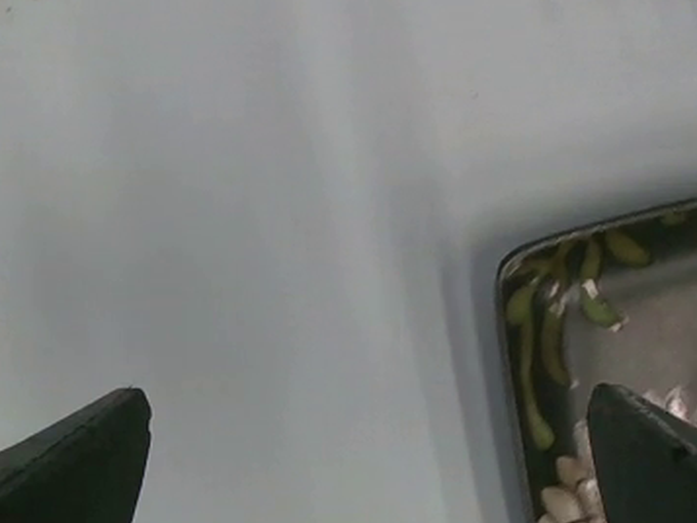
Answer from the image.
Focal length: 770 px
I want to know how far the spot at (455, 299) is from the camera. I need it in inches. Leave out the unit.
11.3

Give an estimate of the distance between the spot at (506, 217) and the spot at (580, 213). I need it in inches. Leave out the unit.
1.1

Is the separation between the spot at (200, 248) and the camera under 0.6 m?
yep

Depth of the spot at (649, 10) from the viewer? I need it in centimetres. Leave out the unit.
28.5

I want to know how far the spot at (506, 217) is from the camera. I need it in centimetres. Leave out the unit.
28.6

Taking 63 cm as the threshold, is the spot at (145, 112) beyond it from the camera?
nope

